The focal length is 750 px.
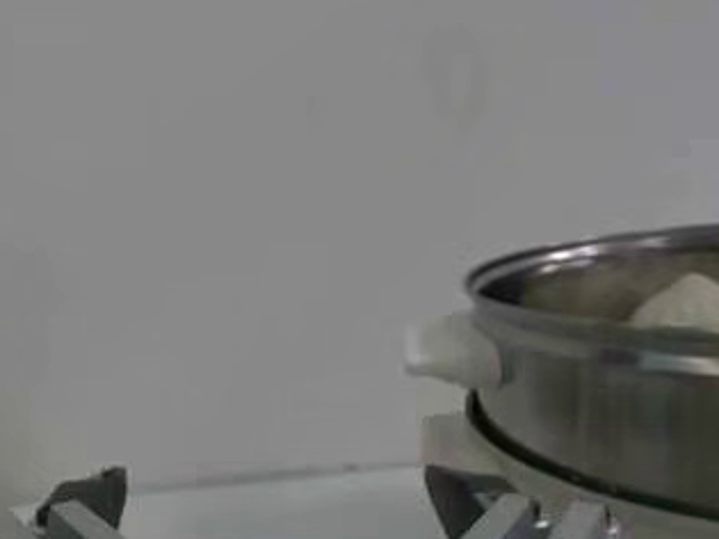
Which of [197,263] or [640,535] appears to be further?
[197,263]

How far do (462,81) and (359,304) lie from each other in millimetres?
216

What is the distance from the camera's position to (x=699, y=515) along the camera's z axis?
0.299 meters

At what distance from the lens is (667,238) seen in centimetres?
53.6

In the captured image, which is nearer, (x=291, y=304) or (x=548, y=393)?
(x=548, y=393)

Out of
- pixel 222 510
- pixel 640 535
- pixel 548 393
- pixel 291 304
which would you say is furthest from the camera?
pixel 291 304

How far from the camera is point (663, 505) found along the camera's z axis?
1.010ft

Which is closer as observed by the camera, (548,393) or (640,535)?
(640,535)

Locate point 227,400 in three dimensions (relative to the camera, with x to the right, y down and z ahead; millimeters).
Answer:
(-127, 125, 701)

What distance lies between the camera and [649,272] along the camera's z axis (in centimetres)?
53.0

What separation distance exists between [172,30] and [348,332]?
0.313 metres

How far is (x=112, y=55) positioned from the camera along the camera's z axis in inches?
25.47

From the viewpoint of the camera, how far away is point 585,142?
70.2 centimetres

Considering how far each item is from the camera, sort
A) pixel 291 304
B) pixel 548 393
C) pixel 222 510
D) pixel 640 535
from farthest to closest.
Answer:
pixel 291 304
pixel 222 510
pixel 548 393
pixel 640 535

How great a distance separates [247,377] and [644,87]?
43.4 cm

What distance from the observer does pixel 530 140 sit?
697mm

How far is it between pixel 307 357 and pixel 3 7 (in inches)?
16.41

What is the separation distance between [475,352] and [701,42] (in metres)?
0.459

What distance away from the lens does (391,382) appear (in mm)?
715

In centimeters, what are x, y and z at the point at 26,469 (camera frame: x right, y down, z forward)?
(-32.7, 19.6, 68.9)

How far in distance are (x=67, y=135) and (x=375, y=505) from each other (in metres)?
0.426

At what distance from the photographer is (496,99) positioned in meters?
0.688

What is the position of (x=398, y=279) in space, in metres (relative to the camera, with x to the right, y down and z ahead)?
(0.032, 0.010, 0.702)
